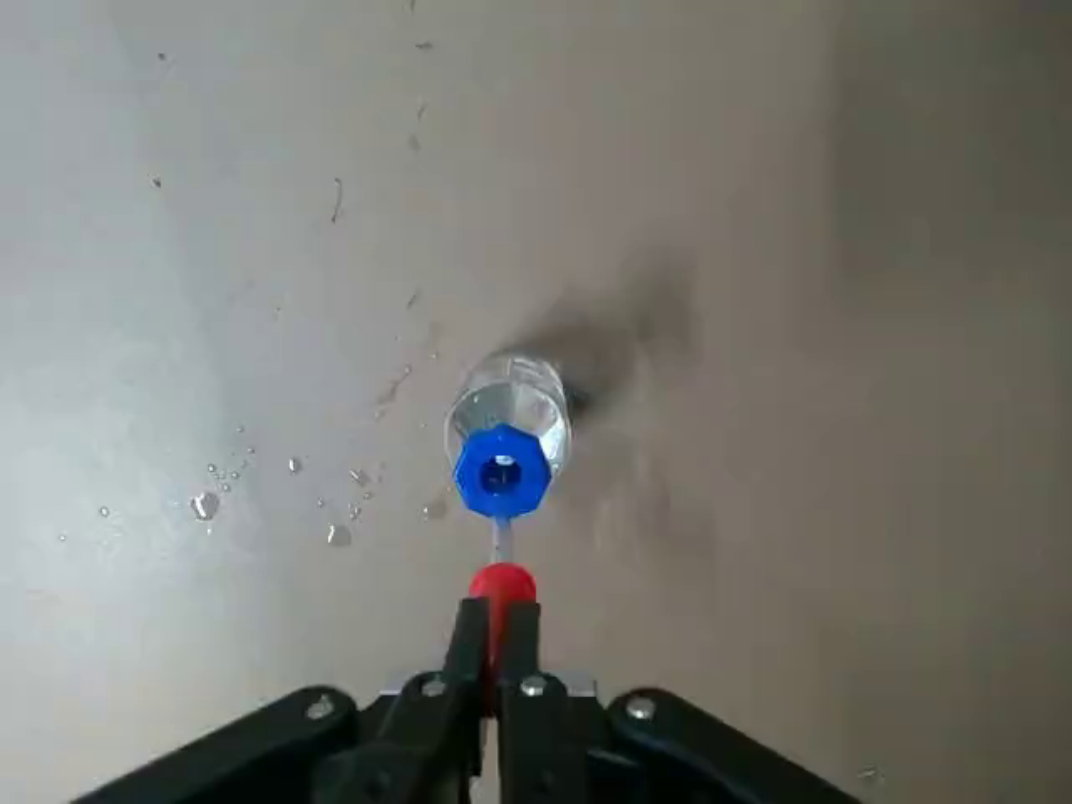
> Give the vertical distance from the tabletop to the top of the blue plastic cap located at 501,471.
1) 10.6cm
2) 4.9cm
1)
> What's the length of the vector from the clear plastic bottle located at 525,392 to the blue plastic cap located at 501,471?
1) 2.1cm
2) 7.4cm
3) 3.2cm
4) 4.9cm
4)
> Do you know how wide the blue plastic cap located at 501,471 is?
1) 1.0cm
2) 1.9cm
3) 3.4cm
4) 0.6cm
3)
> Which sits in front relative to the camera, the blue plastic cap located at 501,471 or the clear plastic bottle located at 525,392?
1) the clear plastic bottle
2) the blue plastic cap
2)
